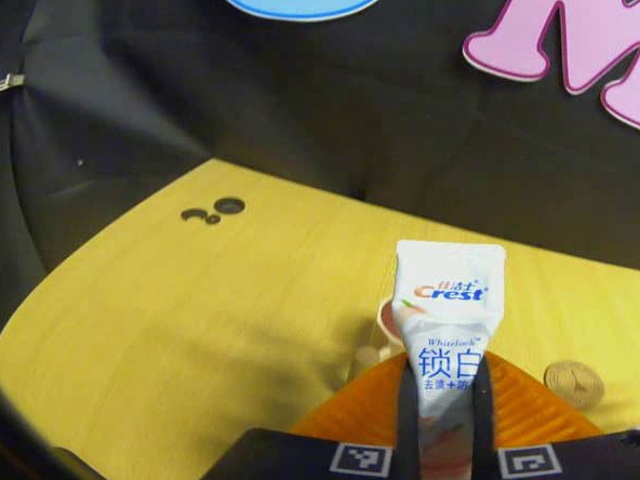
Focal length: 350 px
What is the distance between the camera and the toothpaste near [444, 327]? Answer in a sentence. From where the picture was taken, the toothpaste near [444, 327] is about 12.6 centimeters away.
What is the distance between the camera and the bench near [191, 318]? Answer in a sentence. From where the picture was taken, the bench near [191, 318] is about 37.8 centimeters away.
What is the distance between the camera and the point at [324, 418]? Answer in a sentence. From where the picture was taken, the point at [324, 418] is about 10.0 centimeters away.
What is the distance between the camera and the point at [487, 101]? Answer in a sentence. From where the picture was taken, the point at [487, 101] is about 38.9 centimeters away.
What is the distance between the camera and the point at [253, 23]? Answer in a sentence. From where the picture was taken, the point at [253, 23] is about 42.1 centimeters away.
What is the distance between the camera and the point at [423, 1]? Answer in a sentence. From where the picture was taken, the point at [423, 1] is about 32.4 centimeters away.
